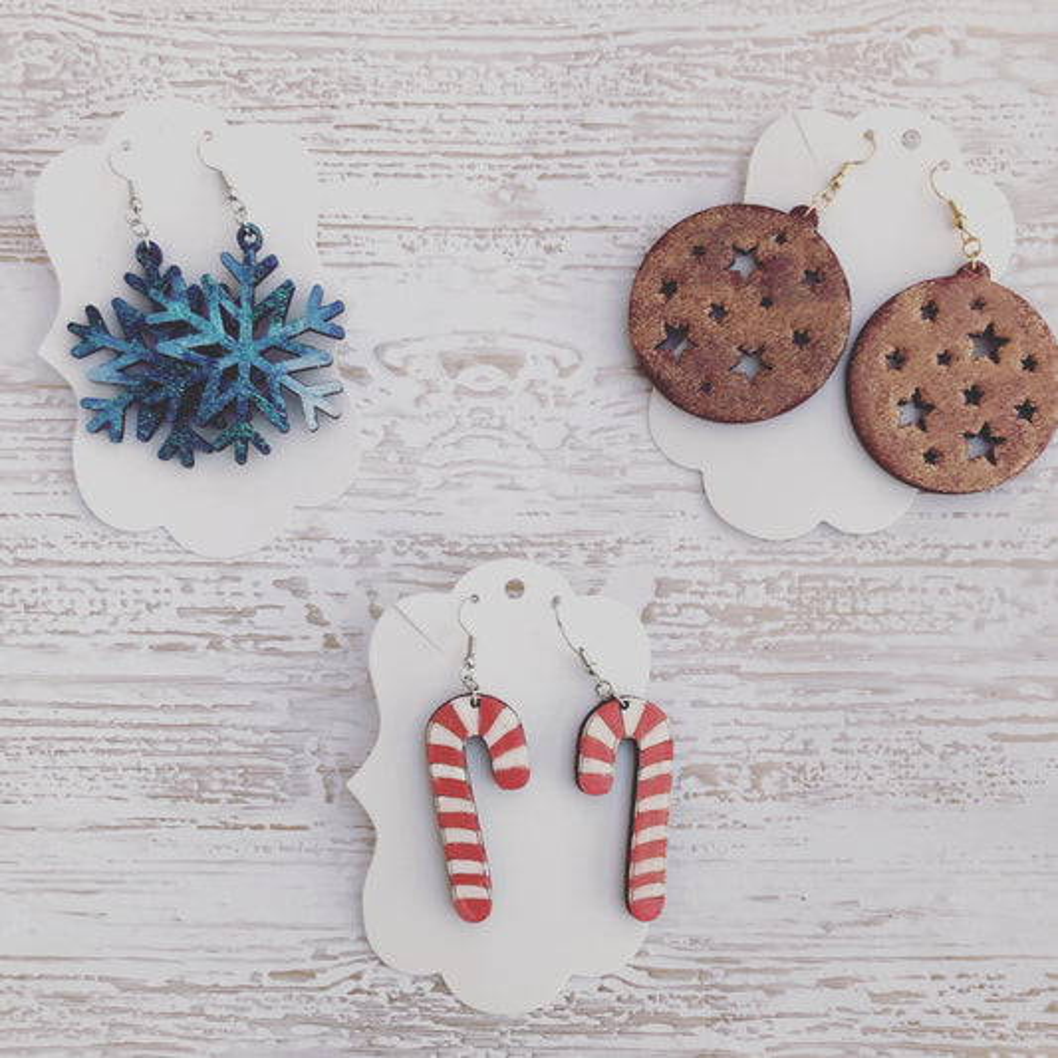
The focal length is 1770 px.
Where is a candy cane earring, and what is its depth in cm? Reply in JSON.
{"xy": [459, 779], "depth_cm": 34.7}
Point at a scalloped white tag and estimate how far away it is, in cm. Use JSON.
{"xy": [517, 826], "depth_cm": 35.3}
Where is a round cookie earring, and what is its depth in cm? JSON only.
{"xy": [743, 308], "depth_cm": 35.2}
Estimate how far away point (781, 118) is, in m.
0.361
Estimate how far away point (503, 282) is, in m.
0.362
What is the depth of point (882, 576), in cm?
36.4
